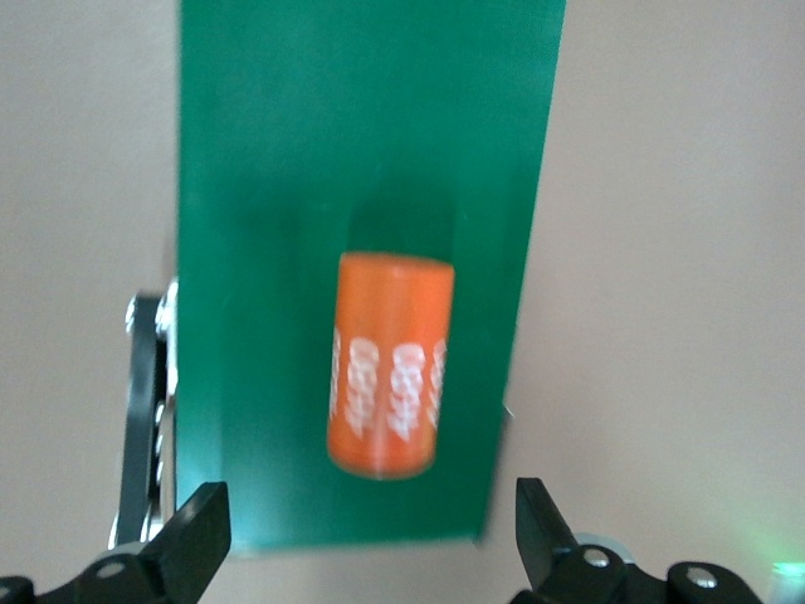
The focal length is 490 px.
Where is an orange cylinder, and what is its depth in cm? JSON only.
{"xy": [395, 298], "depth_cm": 17.3}
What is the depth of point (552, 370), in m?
0.32
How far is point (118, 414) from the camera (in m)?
0.27
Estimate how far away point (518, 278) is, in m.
0.22
